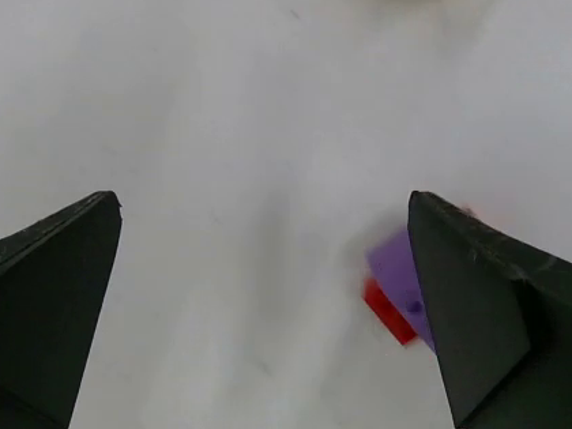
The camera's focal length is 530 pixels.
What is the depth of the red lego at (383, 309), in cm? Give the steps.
True size ≈ 3.6 cm
Opposite edges: (364, 284), (410, 342)
Size in pixels = √((410 − 364)² + (342 − 284)²) = 74 px
Distance from the camera = focal length × true size ÷ size in pixels = 530 × 3.6 ÷ 74 = 25.8 cm
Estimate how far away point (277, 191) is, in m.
0.271
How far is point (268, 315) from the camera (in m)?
0.283
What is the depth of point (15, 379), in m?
0.094
